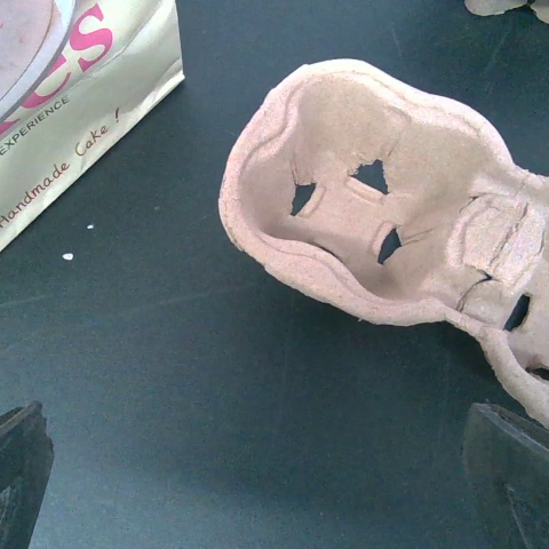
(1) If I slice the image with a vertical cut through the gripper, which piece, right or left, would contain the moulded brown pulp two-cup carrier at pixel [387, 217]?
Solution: Right
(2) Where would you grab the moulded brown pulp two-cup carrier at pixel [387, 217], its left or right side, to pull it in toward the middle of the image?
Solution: Left
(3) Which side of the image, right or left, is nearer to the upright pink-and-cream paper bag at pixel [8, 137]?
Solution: Left
